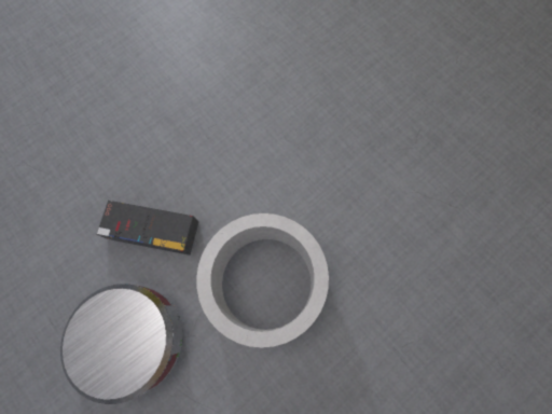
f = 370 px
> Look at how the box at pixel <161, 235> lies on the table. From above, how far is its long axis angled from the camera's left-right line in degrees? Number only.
11
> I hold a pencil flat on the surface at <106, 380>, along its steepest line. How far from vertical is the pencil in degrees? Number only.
90
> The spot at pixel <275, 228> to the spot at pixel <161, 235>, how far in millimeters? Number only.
101
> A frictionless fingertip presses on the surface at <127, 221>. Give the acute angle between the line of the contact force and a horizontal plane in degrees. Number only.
90
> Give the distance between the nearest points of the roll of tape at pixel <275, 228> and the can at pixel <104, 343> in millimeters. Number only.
28
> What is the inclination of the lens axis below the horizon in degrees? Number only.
73
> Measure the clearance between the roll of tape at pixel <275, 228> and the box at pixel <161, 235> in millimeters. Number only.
23
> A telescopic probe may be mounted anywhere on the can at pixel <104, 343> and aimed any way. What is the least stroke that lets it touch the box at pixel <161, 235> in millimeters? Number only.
34
